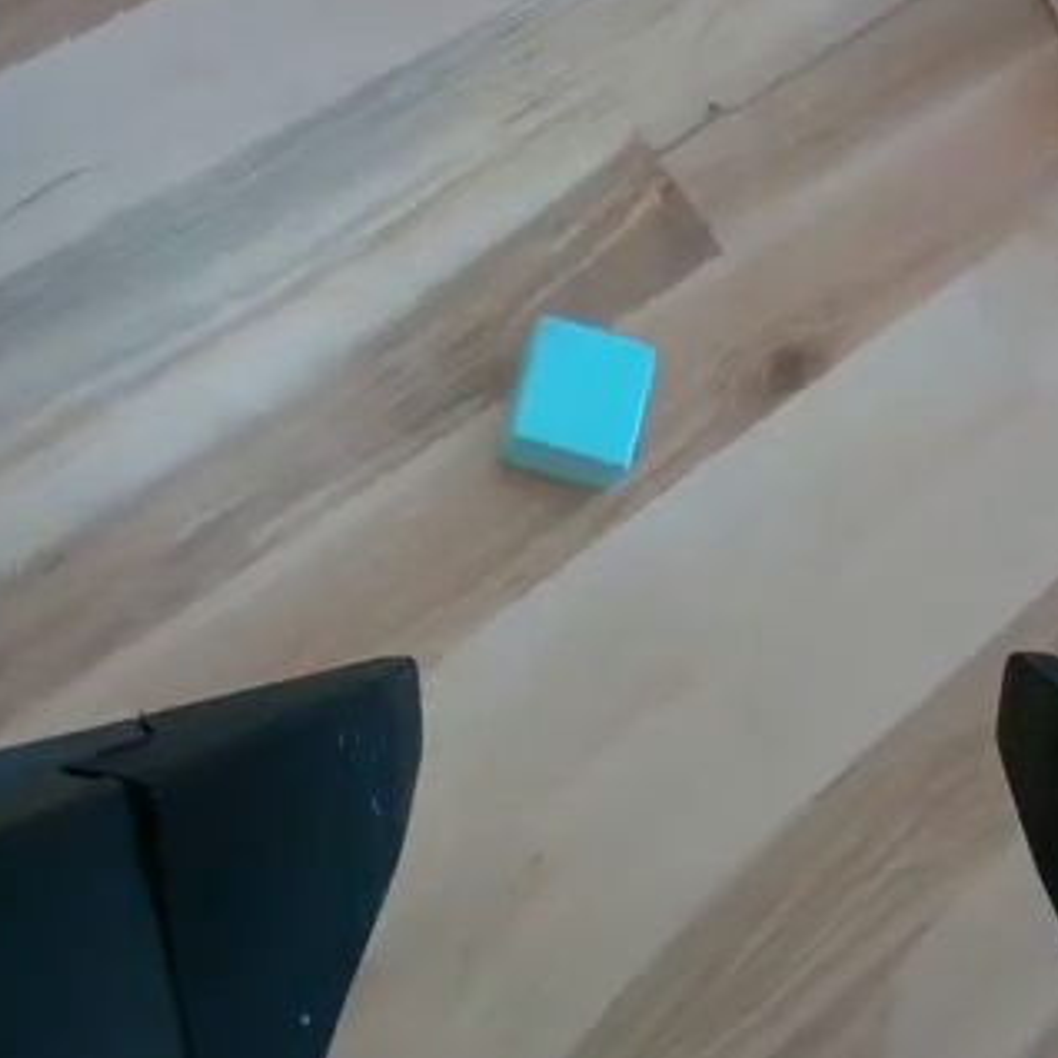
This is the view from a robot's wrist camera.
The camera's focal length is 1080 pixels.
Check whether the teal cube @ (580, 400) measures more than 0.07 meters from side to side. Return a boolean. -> false
